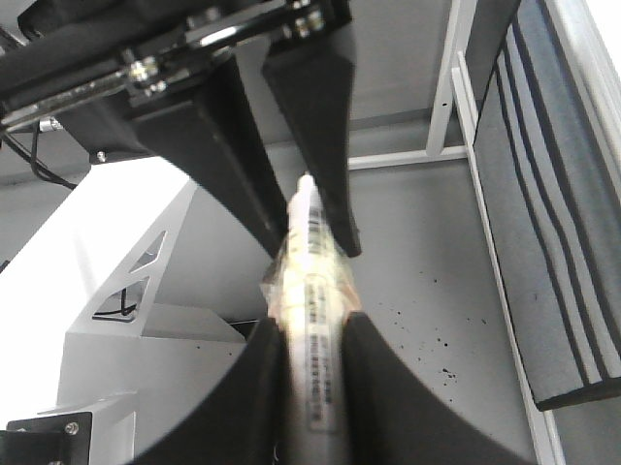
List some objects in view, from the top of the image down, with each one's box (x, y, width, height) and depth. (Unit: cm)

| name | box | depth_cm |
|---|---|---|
| gray padded panel | [475, 0, 146, 409] | 46.5 |
| white metal frame | [0, 0, 565, 465] | 46.9 |
| white metal frame | [547, 0, 74, 198] | 32.8 |

